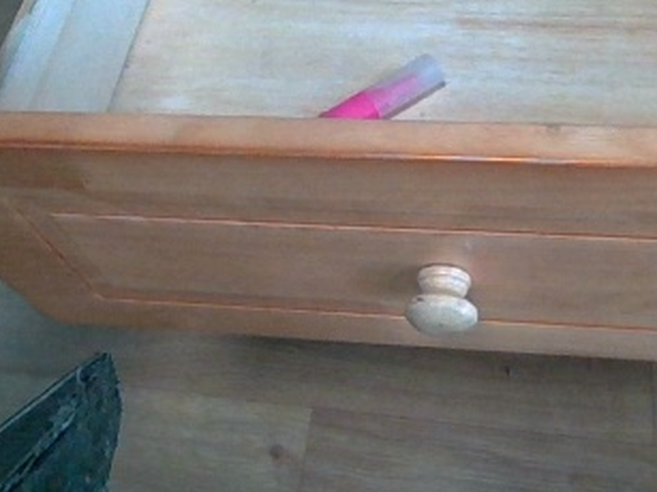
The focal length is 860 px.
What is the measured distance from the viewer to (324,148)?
0.239 meters

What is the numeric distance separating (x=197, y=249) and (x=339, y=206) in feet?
0.214

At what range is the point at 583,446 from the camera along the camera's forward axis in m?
0.582

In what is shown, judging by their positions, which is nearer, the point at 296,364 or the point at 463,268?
the point at 463,268

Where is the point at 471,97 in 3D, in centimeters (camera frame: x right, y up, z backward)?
(6.5, 6.7, -37.7)

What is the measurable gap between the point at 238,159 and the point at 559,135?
0.091 metres

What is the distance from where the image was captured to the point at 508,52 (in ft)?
1.264

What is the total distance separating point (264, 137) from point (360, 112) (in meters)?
0.131

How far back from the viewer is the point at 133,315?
37.6 cm

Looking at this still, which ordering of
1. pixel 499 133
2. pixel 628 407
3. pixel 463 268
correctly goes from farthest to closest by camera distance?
pixel 628 407 → pixel 463 268 → pixel 499 133

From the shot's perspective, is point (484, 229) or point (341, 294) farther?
point (341, 294)

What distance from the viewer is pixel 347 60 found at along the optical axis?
0.397 meters

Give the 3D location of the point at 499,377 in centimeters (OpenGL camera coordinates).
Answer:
(12.3, -9.4, -61.4)

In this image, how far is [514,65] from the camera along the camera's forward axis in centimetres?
38.2

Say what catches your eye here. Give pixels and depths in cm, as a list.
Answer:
- round knob (441,298): 28.9 cm
- pink marker (384,93): 37.1 cm

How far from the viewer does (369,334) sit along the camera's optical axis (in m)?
0.355

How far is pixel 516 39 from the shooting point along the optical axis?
388 millimetres
